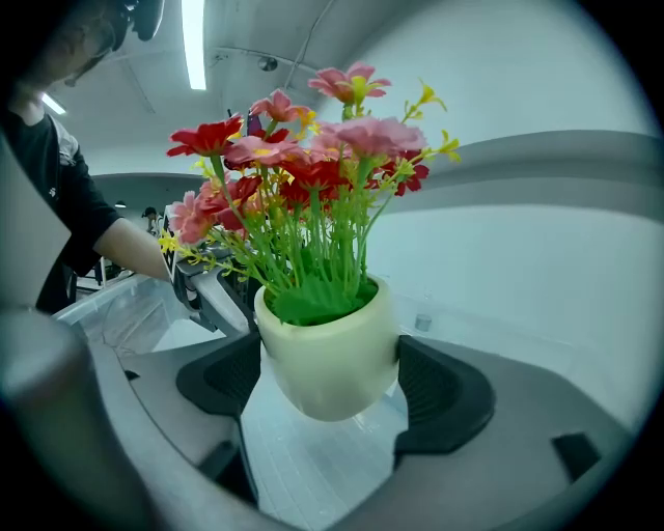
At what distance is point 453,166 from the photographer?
455 millimetres

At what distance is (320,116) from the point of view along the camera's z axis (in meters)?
1.374

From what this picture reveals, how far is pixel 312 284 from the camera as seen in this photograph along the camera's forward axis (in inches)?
2.97

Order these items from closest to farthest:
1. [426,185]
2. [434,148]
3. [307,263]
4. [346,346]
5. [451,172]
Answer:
[346,346], [307,263], [434,148], [451,172], [426,185]

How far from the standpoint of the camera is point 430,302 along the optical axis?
0.584m

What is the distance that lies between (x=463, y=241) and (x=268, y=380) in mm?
814

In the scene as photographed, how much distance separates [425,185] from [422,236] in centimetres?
24.7

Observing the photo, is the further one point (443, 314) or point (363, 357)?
point (443, 314)

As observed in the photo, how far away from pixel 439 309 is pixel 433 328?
0.278 feet

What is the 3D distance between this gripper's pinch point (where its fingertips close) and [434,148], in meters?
0.681

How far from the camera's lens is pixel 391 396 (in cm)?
31.8

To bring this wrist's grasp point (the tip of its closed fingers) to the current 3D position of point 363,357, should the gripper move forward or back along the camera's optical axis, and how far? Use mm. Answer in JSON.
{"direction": "back", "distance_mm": 40}

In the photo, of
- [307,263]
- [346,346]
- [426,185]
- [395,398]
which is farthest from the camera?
[426,185]

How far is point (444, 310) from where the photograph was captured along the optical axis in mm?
522

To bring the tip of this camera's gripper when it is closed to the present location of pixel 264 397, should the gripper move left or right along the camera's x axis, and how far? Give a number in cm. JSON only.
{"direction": "left", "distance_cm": 16.3}

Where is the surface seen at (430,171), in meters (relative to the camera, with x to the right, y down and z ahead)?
(0.440, -0.390, 0.548)

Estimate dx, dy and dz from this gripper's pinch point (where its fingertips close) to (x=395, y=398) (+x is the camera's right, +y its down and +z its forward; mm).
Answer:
(183, 300, 203)

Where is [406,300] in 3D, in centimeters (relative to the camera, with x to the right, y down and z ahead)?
(37.6, 18.2, 69.3)

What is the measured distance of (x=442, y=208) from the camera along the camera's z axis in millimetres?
552

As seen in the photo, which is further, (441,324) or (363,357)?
(441,324)

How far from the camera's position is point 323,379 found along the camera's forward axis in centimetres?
6.5

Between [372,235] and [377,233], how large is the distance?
0.036 meters

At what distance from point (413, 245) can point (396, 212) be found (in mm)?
212

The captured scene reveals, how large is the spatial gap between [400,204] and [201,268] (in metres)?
0.852

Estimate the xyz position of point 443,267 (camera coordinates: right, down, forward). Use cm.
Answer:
(46.6, 1.9, 54.6)

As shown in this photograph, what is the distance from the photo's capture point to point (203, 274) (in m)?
0.141

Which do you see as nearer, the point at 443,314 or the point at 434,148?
the point at 434,148
